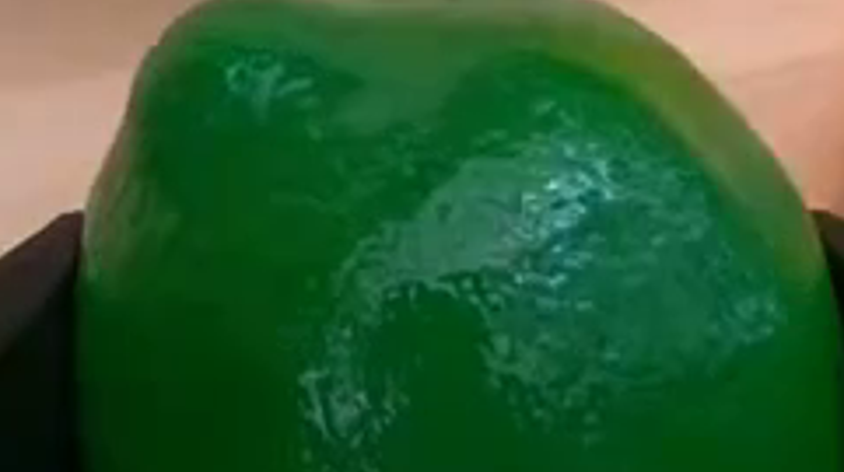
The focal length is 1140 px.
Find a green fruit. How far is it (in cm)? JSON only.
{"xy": [460, 368], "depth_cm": 7.2}
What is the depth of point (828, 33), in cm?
22.5
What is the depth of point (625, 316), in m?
0.073
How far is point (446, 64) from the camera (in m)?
0.078
